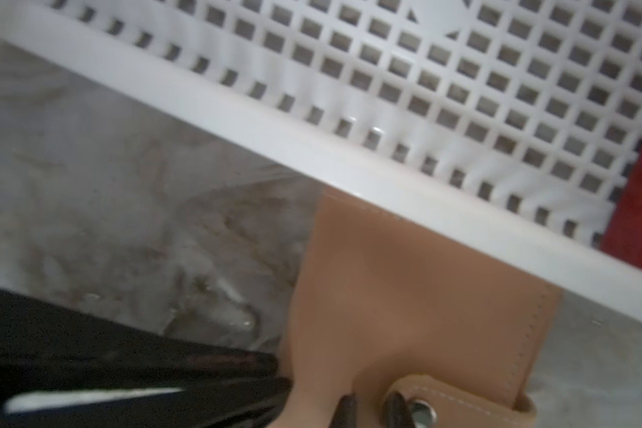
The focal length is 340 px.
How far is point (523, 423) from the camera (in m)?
0.098
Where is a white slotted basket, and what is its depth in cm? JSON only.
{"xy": [416, 61], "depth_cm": 10.0}
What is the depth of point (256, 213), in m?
0.111
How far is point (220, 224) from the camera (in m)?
0.113
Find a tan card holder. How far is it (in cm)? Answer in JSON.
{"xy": [413, 316], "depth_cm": 9.8}
